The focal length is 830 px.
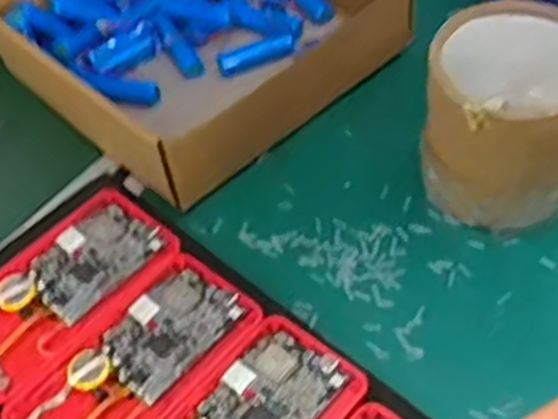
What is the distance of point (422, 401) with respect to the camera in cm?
38.6

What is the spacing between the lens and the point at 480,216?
442 millimetres

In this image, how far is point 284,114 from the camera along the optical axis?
49.6cm

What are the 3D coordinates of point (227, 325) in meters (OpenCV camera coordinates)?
(-0.025, 0.058, 0.406)

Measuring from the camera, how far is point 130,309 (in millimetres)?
415

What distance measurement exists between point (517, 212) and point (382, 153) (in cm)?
9.3

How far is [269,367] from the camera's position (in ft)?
1.272

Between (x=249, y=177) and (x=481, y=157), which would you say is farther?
(x=249, y=177)

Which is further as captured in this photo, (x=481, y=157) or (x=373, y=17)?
(x=373, y=17)

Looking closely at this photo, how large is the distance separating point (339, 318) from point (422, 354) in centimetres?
4.7

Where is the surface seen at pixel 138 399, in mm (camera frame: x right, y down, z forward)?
(-66, 89, 383)

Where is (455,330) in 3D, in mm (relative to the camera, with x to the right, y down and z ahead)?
(90, 62, 417)

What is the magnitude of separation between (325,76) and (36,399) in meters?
0.253

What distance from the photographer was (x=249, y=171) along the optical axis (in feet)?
1.612

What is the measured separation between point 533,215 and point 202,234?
182mm

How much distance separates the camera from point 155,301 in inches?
16.42

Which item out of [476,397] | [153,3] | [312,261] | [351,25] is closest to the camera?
[476,397]

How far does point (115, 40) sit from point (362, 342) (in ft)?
0.908

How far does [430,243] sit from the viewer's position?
17.73 inches

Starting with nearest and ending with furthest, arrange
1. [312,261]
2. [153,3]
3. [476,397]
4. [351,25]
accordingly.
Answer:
[476,397] → [312,261] → [351,25] → [153,3]

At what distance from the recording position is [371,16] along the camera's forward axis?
50.9 centimetres

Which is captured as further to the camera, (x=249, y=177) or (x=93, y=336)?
(x=249, y=177)

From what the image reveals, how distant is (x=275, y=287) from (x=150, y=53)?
197 millimetres
